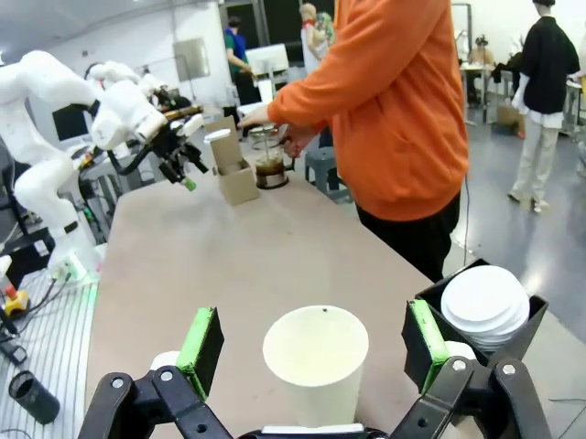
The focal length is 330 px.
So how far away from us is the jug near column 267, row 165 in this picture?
About 952mm
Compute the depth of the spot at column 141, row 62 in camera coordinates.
About 5346mm
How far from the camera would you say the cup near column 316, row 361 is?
About 269mm
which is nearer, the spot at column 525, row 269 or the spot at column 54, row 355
The spot at column 54, row 355
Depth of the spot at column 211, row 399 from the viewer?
About 404mm
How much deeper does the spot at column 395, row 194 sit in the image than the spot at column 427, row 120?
About 93mm
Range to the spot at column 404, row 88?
About 601mm
